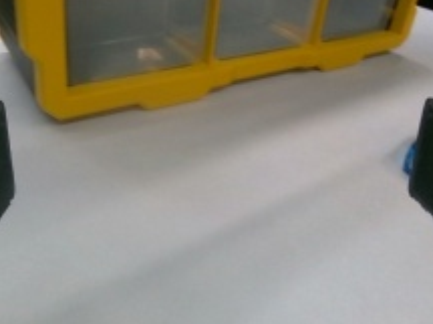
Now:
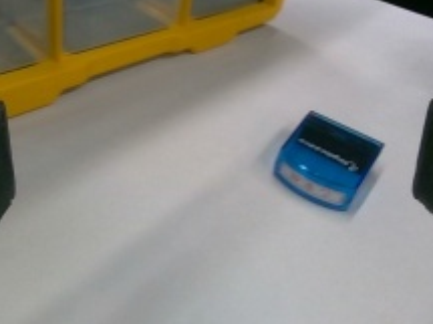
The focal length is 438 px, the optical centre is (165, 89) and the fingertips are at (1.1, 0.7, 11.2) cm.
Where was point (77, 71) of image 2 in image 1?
[223, 74]
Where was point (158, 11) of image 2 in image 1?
[290, 32]
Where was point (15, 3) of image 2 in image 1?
[171, 19]
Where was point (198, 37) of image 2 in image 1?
[327, 55]
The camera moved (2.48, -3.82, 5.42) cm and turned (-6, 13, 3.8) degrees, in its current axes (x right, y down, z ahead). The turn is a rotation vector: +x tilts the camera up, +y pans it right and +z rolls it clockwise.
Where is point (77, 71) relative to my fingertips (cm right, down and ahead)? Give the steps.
In image 1: (223, 74)
Lens distortion: small
With the camera's turn undone = (223, 74) rotated by (6, -13, -3.8) degrees = (121, 27)
Disparity in x = 121 - 77 = 44 px
Pixels from centre = 121 - 165 = -44 px
Depth = (focal length × move right - pixels from centre × move ahead) / disparity = (438 × 2.48 - (-44) × 5.42) / 44 = (1086.24 - (-238.48)) / 44 = 1324.72 / 44 = 30.1 cm
Right of the camera = (x - centre x) × depth / focal length = (77 - 165) × 30.1 / 438 = -6.0 cm
Down from the camera = (y - centre y) × depth / focal length = (71 - 89) × 30.1 / 438 = -1.2 cm
Offset = (right, down, depth) - fingertips = (-6.0, -1.2, 30.1) - (1.1, 0.7, 11.2) = (-7.1, -1.9, 18.9) cm
If I closed now, would that point be between the fingertips? no
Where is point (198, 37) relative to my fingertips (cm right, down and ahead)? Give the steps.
In image 1: (327, 55)
Lens distortion: small
With the camera's turn undone = (327, 55) rotated by (6, -13, -3.8) degrees = (219, 4)
Disparity in y = 4 - 37 = -33 px
Pixels from centre = 4 - 89 = -85 px
Depth = (focal length × move down - pixels from centre × move ahead) / disparity = (438 × (-3.82) - (-85) × 5.42) / (-33) = (-1673.16 - (-460.7)) / (-33) = -1212.46 / (-33) = 36.7 cm
Right of the camera = (x - centre x) × depth / focal length = (198 - 165) × 36.7 / 438 = 2.8 cm
Down from the camera = (y - centre y) × depth / focal length = (37 - 89) × 36.7 / 438 = -4.4 cm
Offset = (right, down, depth) - fingertips = (2.8, -4.4, 36.7) - (1.1, 0.7, 11.2) = (1.7, -5.1, 25.5) cm
If I closed now, would that point be between the fingertips? no
